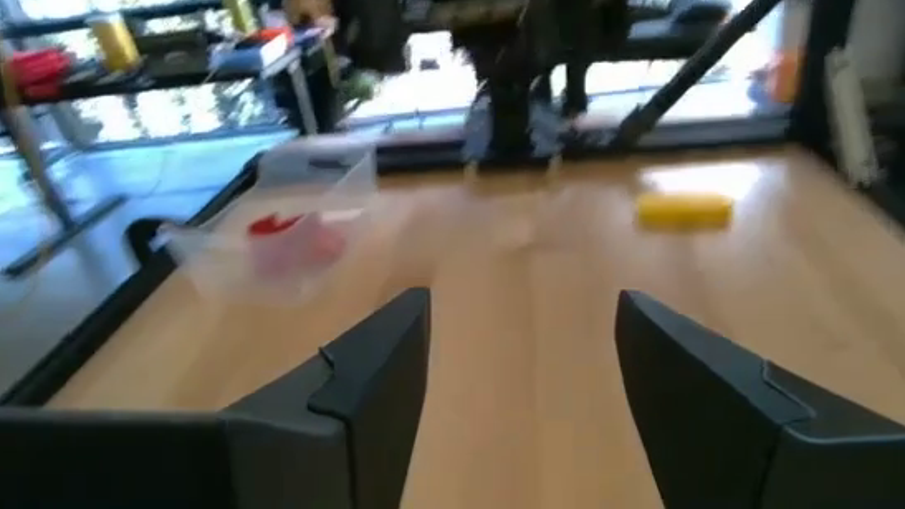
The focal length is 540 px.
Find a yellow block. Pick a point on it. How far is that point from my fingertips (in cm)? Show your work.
Where the fingertips would meet: at (520, 311), depth ≈ 11.0 cm
Yellow block: at (667, 209), depth ≈ 55.0 cm
Ahead = object depth - fingertip depth = 55.0 - 11.0 = 44.0 cm
Right of the fingertips ≈ 19.2 cm
Down from the fingertips ≈ -2.8 cm
Distance = √(ahead² + right² + down²) = √(44.0² + 19.2² + (-2.8)²) = 48.1 cm
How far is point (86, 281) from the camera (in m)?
2.353
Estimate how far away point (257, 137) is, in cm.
350.1
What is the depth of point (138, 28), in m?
2.058
